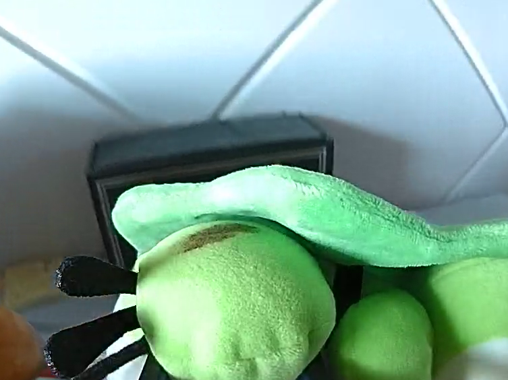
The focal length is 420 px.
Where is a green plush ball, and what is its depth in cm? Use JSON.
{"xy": [237, 306], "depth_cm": 9.3}
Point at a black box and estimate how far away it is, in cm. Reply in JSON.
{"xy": [200, 151], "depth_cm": 43.8}
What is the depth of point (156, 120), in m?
0.52
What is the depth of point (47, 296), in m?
0.52
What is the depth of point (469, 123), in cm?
61.7
